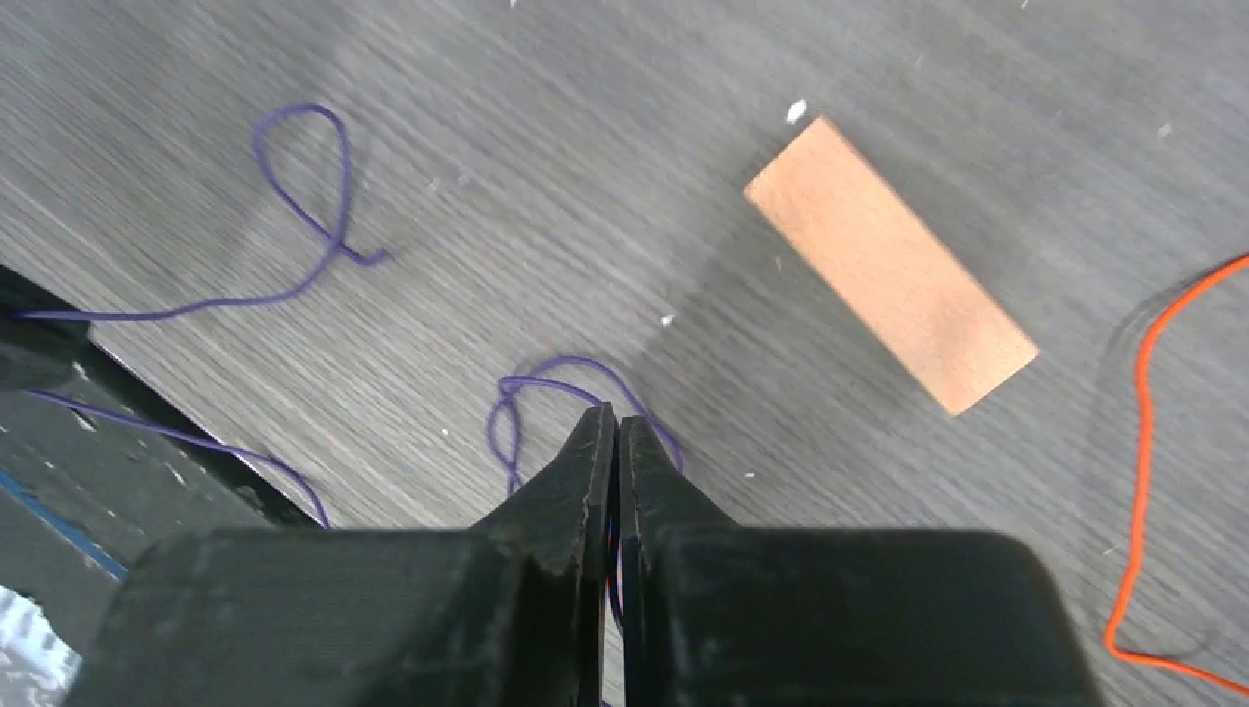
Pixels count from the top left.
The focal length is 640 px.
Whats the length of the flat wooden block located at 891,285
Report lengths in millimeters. 74 mm
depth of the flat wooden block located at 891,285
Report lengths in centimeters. 14.9 cm
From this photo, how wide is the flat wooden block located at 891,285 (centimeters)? 2.5 cm
